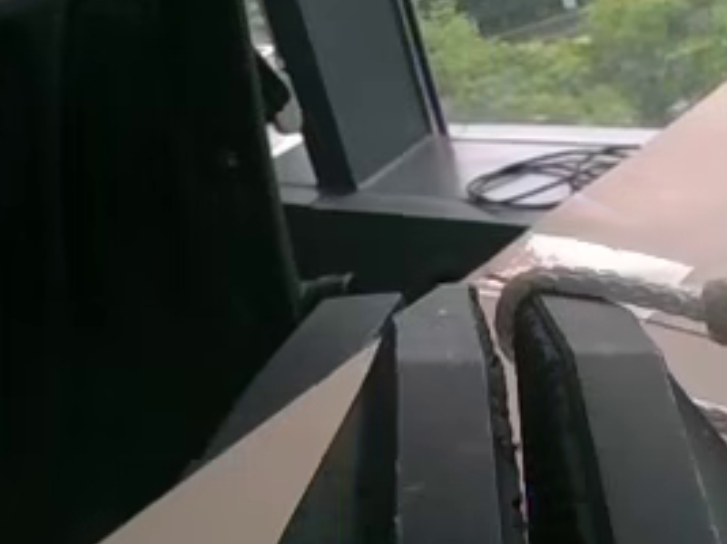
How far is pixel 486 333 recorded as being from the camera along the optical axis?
3.41 inches

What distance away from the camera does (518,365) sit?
0.291 ft

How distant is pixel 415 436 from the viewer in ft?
0.237

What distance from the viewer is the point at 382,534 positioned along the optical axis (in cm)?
6.5

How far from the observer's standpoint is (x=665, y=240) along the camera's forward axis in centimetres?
37.0

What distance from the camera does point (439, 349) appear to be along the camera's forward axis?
82 millimetres

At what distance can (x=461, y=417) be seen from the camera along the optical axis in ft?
0.244

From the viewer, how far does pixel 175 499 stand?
0.315 metres

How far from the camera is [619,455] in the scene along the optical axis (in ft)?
0.228
